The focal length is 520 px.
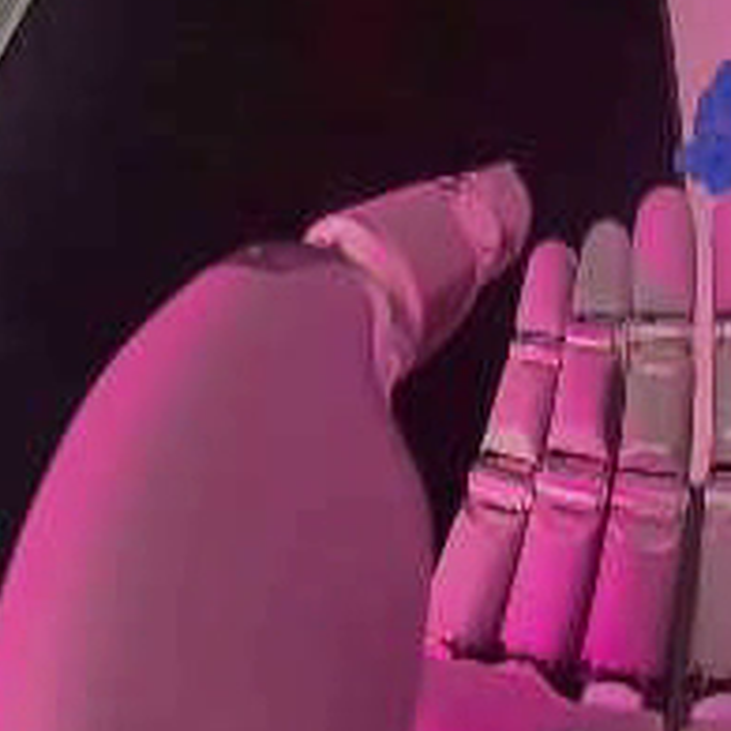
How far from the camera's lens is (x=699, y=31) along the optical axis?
269 millimetres

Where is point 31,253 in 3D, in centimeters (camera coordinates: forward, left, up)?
(99.7, 75.6, 20.1)

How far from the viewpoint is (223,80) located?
3.153 feet

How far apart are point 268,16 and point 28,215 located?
66.9 cm

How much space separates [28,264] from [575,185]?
1.119 metres

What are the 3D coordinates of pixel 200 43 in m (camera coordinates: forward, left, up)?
(1.012, 0.372, 0.573)

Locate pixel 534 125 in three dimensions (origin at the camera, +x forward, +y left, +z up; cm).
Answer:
(77.3, -27.7, 31.9)

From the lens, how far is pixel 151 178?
94.4 centimetres

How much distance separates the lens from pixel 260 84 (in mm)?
932

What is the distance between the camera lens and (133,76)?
1.047 meters

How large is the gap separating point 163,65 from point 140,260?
0.407 m

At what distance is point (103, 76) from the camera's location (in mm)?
1082

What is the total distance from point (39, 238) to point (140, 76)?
37.4cm

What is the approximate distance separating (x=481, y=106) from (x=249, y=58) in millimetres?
489

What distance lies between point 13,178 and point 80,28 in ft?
1.293

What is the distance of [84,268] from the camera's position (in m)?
0.938

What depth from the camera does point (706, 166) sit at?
0.781 feet

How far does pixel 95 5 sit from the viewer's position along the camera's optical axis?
118.6cm
